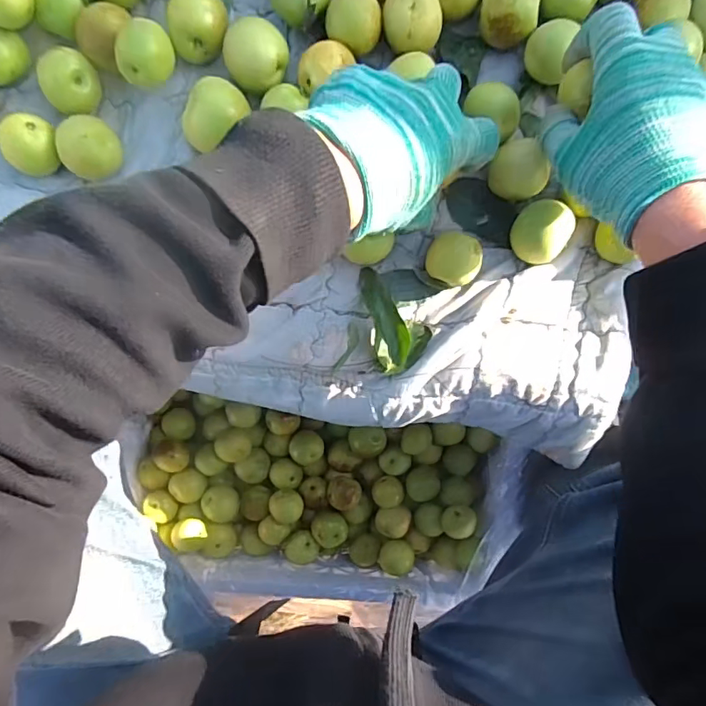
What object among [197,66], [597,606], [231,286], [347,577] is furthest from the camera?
[347,577]

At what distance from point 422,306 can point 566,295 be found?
103 millimetres

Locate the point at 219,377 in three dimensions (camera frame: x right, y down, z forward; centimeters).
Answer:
(-9.8, 2.1, 37.7)

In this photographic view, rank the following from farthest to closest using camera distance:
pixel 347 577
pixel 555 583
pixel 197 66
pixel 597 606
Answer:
pixel 347 577
pixel 197 66
pixel 555 583
pixel 597 606

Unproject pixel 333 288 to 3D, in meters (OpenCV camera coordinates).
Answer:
(-0.014, -0.041, 0.367)

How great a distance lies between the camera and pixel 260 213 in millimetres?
217

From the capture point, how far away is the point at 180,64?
35.9 centimetres

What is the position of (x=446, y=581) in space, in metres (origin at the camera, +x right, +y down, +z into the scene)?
(0.100, 0.246, 0.519)

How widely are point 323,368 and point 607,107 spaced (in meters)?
0.222

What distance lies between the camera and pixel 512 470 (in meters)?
0.501

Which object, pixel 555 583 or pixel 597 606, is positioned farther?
pixel 555 583

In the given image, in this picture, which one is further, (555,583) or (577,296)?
(577,296)

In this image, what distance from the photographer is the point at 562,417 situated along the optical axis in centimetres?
35.8

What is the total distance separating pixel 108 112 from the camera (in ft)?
1.235

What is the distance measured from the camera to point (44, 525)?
0.554ft

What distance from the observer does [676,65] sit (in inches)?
10.54

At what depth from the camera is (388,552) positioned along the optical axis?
0.525 meters

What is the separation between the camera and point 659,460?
23.4cm

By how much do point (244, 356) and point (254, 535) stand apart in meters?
0.269

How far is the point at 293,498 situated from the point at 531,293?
0.308 m

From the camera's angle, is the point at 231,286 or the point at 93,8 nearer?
the point at 231,286

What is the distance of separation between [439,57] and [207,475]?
42.5 centimetres

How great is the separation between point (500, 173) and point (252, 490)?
1.255ft
